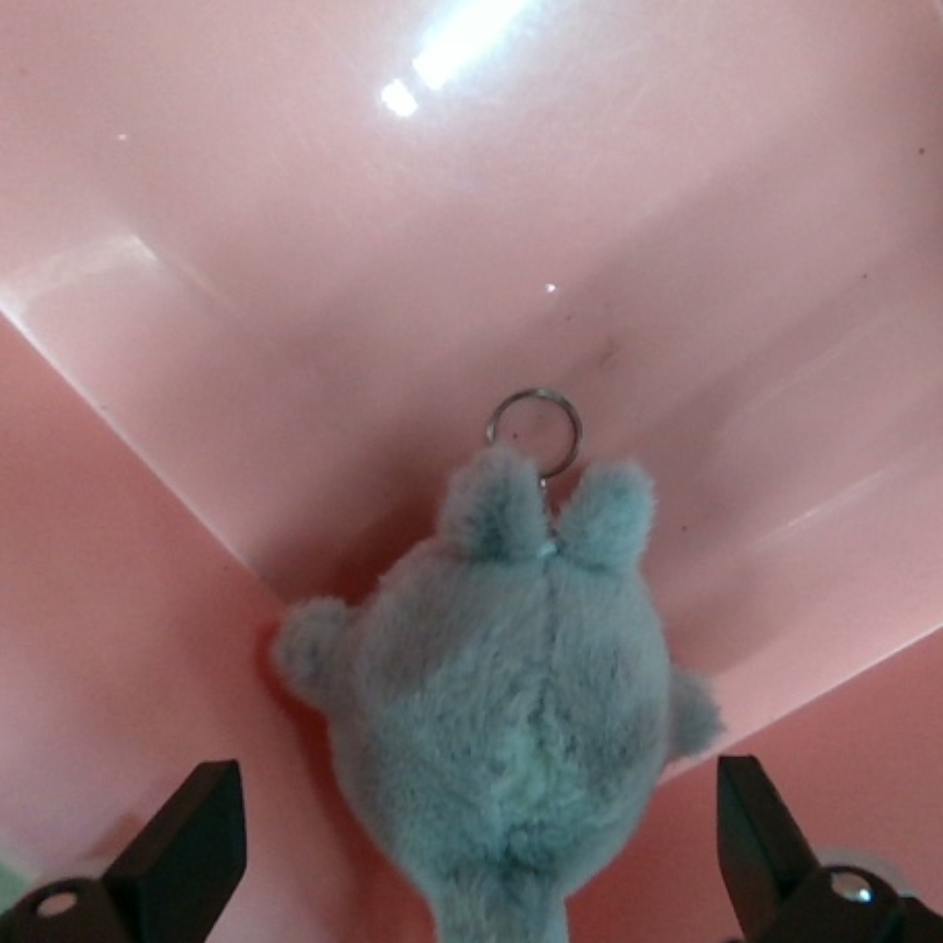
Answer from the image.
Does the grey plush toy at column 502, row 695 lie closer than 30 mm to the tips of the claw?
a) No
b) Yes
b
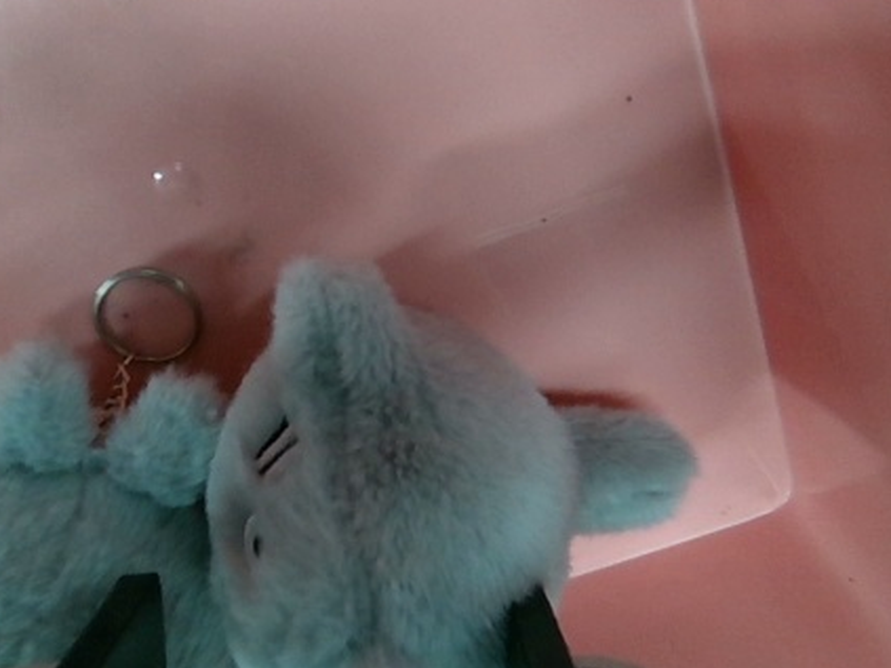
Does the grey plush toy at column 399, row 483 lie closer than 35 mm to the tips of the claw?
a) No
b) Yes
a
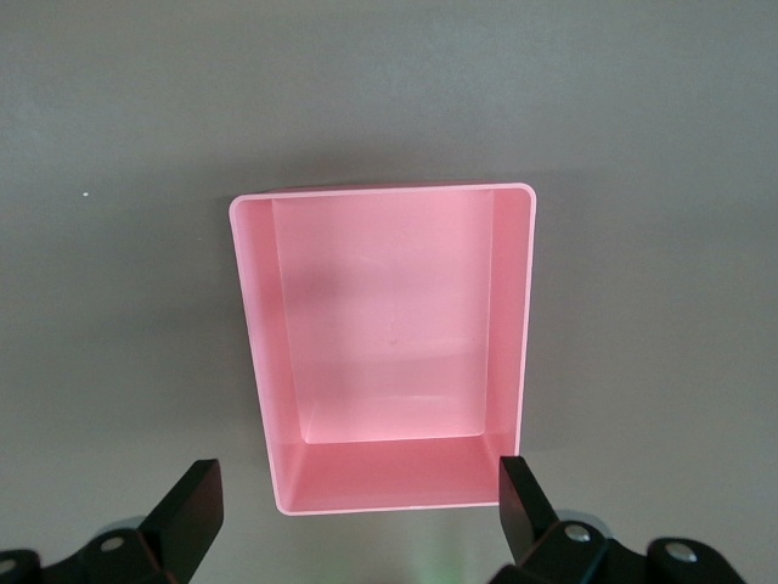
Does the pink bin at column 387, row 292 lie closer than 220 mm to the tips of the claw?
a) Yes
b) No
b
